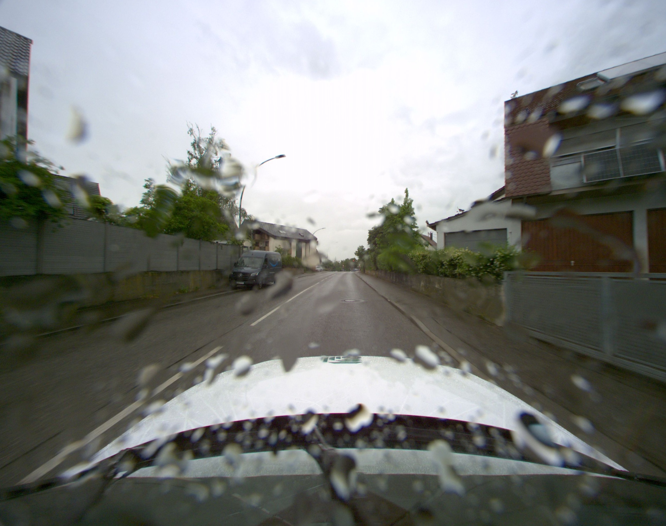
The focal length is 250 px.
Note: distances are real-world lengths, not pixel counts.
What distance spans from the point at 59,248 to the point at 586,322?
12856mm

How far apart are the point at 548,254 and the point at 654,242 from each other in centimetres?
296

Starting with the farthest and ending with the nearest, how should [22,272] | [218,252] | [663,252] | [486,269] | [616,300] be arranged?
[218,252] > [663,252] > [22,272] > [486,269] > [616,300]

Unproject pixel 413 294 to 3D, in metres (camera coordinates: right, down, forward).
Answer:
(3.38, 1.44, 11.15)

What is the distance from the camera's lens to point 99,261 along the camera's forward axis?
8798 mm

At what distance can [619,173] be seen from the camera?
8.12 meters

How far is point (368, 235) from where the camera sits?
47.2 meters

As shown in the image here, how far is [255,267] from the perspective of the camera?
1613 centimetres

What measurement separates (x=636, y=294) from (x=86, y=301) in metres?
13.0

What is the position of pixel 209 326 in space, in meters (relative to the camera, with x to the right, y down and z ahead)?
(-3.25, 1.63, 6.31)

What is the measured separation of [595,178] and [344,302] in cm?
968

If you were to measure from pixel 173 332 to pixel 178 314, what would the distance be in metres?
2.55

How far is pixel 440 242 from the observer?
13126 mm

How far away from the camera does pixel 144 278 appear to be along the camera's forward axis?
1059 cm

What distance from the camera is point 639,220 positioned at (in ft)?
29.8

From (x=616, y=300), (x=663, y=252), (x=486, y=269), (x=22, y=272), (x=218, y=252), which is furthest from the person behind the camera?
(x=218, y=252)

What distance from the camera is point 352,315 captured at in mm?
7208

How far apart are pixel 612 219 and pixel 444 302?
24.7 ft

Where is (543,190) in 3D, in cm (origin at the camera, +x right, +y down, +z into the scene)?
(773, -263, 934)

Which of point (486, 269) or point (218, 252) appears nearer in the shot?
point (486, 269)

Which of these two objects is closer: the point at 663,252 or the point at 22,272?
the point at 22,272

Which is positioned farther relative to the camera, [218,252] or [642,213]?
[218,252]

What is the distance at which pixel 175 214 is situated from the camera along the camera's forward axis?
13267 mm
